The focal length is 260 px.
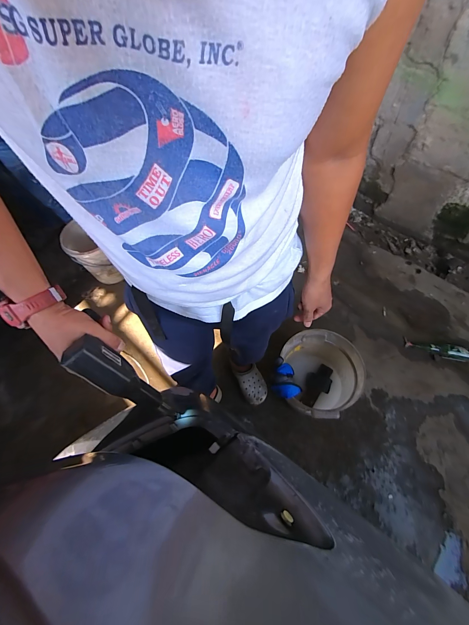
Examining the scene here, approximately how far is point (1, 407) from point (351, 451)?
1691mm

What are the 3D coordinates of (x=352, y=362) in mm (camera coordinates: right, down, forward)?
(462, 194, 1011)

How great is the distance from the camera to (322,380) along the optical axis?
3.834 ft

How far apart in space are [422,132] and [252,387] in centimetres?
144.1

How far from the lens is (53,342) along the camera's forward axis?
0.37 metres

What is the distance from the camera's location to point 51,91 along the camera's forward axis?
0.16 m

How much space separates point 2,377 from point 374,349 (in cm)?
195.6

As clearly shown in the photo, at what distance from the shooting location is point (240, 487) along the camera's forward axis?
1.138ft

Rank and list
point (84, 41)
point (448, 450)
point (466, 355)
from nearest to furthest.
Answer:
point (84, 41) → point (448, 450) → point (466, 355)

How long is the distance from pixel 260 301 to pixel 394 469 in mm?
1013

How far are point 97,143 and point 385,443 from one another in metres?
1.33

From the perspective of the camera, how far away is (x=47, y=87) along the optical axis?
16.1 centimetres

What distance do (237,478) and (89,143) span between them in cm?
40.7

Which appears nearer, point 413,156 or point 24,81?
point 24,81

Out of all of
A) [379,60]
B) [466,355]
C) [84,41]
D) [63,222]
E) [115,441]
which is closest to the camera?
[84,41]

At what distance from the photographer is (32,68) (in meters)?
0.15

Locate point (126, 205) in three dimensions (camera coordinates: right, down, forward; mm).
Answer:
(-99, -99, 239)

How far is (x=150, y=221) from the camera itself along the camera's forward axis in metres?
0.26

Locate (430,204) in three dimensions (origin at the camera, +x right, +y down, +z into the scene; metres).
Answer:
(1.067, -0.587, 1.412)

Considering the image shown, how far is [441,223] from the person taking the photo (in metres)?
1.43

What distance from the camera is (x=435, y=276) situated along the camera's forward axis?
143.3cm

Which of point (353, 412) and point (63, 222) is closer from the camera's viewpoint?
point (353, 412)
